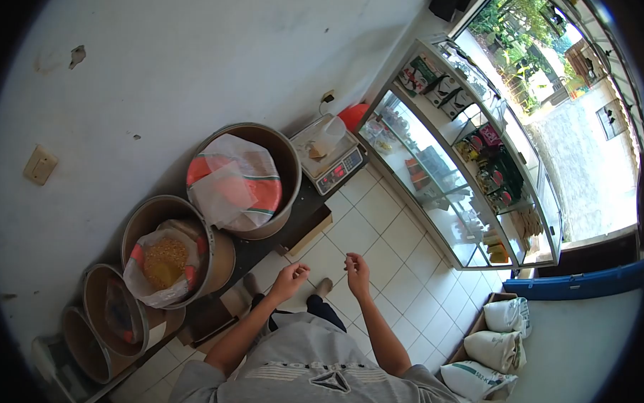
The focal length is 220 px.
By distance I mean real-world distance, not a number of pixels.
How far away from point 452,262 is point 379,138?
47.43 inches

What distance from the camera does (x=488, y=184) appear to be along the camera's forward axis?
0.95 m

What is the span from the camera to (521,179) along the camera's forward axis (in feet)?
2.76

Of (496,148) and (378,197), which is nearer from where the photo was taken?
(496,148)

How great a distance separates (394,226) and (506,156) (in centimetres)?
96.0

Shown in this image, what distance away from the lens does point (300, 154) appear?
1074 mm

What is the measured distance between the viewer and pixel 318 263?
156.3 centimetres

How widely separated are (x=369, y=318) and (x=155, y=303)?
2.009ft

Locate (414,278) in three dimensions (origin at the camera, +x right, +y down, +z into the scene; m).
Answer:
(0.726, 0.601, 1.543)

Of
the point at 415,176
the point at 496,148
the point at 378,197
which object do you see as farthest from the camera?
the point at 378,197

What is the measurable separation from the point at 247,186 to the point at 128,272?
1.675ft

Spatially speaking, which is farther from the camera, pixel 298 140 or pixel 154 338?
pixel 298 140

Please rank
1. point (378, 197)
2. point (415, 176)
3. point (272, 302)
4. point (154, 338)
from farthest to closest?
point (378, 197) > point (415, 176) > point (154, 338) > point (272, 302)

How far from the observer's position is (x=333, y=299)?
1306 mm

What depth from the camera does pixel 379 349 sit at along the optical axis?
1.459 ft

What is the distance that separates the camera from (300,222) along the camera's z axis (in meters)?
1.20

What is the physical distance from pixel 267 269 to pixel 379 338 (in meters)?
0.93

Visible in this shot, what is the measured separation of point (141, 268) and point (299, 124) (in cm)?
99.6

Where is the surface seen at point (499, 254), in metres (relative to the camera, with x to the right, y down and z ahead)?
(1.323, 0.398, 1.201)

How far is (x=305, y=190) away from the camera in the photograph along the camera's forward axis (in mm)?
1109

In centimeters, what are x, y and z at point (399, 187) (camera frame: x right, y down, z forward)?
(57.7, -10.6, 157.6)

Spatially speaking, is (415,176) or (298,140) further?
(415,176)

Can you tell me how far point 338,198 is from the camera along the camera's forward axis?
1.55 metres
